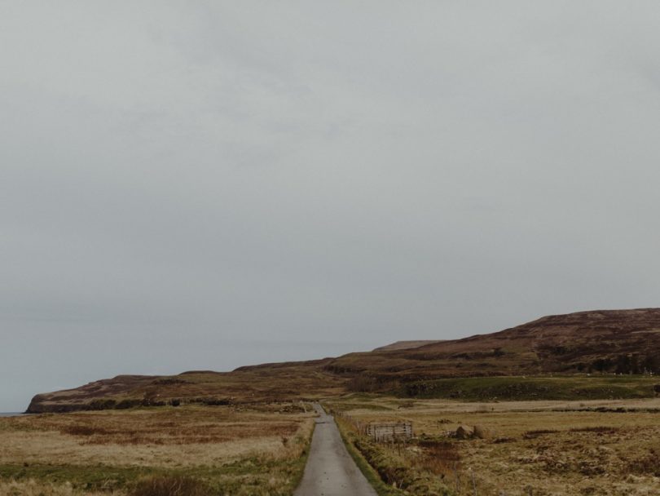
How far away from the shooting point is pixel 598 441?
39.3 metres

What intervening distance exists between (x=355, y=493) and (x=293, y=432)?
108 feet

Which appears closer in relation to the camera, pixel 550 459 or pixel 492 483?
pixel 492 483

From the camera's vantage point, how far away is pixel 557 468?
3083 centimetres

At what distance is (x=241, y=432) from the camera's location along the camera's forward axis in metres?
57.0

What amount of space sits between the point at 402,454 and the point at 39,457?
2523cm

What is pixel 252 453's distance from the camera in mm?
37562

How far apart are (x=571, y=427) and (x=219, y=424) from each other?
4396 cm

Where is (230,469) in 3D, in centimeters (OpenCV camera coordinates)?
(-572, 1268, 3083)

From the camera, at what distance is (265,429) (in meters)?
60.9

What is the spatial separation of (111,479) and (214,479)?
537 cm

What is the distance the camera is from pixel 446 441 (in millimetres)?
47062

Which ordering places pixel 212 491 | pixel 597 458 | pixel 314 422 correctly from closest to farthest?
pixel 212 491 → pixel 597 458 → pixel 314 422

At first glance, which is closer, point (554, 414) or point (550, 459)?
point (550, 459)

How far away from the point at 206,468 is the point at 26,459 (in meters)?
13.9

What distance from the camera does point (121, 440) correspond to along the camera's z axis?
50000 mm

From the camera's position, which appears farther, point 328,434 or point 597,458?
point 328,434

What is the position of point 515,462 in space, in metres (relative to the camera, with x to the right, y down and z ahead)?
(11.63, 13.47, 33.75)

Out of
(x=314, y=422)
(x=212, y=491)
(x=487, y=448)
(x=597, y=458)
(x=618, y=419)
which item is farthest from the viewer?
(x=314, y=422)

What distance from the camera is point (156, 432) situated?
59.1m

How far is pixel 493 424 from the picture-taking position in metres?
61.8

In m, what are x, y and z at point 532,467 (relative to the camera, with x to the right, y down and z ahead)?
(11.87, 12.87, 31.53)

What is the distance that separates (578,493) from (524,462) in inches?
369
